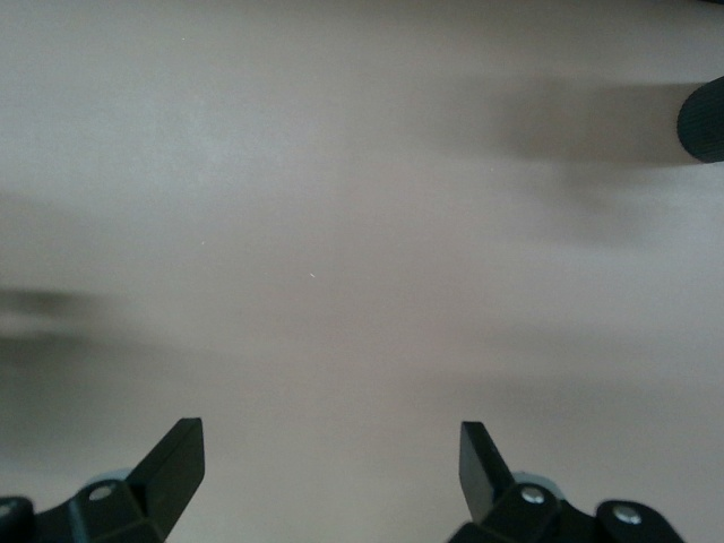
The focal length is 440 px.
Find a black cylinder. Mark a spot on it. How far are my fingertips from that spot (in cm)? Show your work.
Where the fingertips would meet: at (336, 432), depth ≈ 16.4 cm
Black cylinder: at (699, 127), depth ≈ 49.0 cm
Ahead = object depth − fingertip depth = 49.0 − 16.4 = 32.6 cm
Right of the fingertips ≈ 38.9 cm
Down from the fingertips ≈ -22.5 cm
Distance = √(ahead² + right² + down²) = √(32.6² + 38.9² + (-22.5)²) = 55.5 cm
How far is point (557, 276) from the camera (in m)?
0.561
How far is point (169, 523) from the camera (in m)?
0.122
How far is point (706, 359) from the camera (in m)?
0.565
